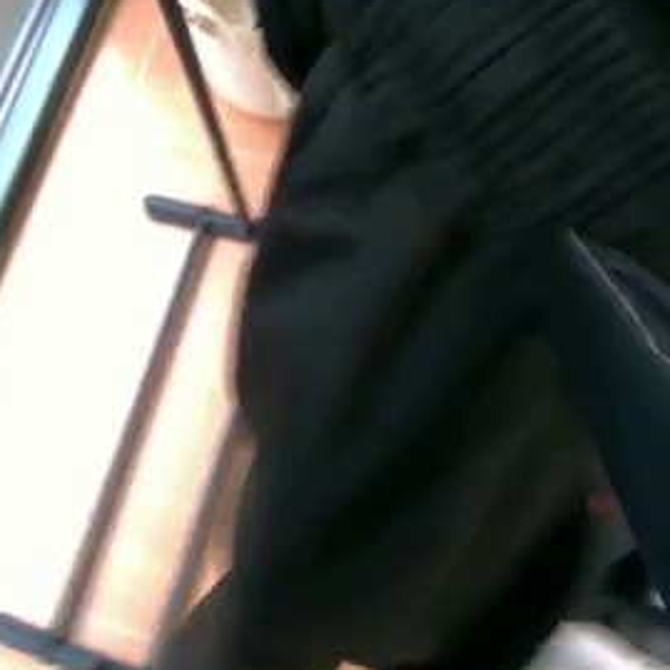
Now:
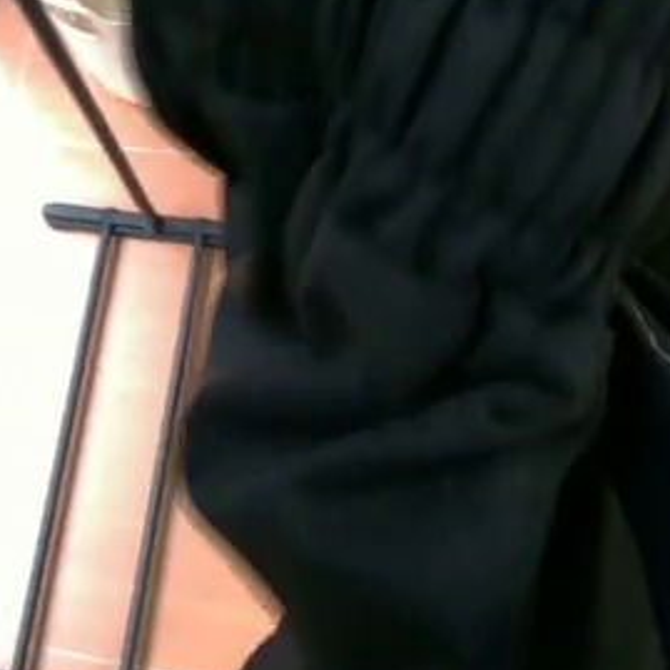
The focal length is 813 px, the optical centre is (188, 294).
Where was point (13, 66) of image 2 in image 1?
[135, 60]
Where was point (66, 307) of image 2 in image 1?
[151, 294]
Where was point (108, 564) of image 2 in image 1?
[157, 544]
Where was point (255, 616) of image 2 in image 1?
hidden
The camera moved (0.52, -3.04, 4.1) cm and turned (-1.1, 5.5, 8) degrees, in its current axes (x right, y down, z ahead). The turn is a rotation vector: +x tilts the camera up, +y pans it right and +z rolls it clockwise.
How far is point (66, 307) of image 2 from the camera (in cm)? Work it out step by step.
In image 1: (151, 294)
Lens distortion: small
Corrected for the turn = (151, 294) rotated by (1.1, -5.5, -8) degrees = (72, 289)
Disparity in y = 289 - 307 = -18 px
Pixels from centre = 289 - 294 = -5 px
Depth = (focal length * move down - pixels from centre * move ahead) / disparity = (813 * (-3.04) - (-5) * 4.1) / (-18) = (-2471.52 - (-20.5)) / (-18) = -2451.02 / (-18) = 136.2 cm
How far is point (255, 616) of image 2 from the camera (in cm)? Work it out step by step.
In image 1: hidden, so can't triangulate
Depth by eye: about 116.5 cm
